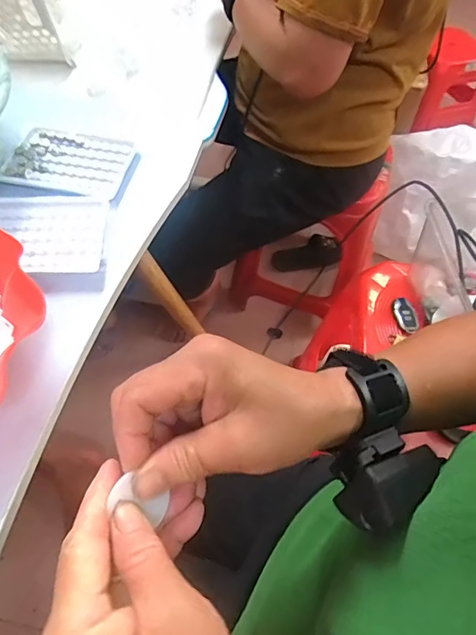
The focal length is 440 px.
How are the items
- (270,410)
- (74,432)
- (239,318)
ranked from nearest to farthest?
(270,410), (74,432), (239,318)

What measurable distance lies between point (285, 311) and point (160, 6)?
0.717 metres

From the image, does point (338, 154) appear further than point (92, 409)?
No

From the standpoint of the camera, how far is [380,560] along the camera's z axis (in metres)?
0.239

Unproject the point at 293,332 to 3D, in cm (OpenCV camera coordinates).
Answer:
(14.8, 4.0, 117.6)

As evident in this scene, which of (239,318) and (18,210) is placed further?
(239,318)

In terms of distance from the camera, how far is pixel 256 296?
3.790 feet

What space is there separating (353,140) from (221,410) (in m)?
0.655

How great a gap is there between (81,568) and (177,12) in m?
0.947

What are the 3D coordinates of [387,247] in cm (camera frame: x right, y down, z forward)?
(45.0, -21.0, 132.7)

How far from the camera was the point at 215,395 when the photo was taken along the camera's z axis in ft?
0.698

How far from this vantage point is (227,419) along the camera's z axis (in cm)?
21.2

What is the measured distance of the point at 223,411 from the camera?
0.216 m

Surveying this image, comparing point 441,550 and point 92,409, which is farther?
point 92,409

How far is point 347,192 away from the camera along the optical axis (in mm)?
807

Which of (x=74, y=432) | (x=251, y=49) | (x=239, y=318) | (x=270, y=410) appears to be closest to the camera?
(x=270, y=410)

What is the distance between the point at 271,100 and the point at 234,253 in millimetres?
270

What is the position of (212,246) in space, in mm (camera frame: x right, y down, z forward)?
(-47, -129, 809)

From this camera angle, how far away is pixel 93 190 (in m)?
0.467

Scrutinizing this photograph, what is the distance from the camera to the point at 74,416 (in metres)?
1.052

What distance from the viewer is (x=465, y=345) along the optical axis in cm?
29.8

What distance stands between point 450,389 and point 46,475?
0.840 meters

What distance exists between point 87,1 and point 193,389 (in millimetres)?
830
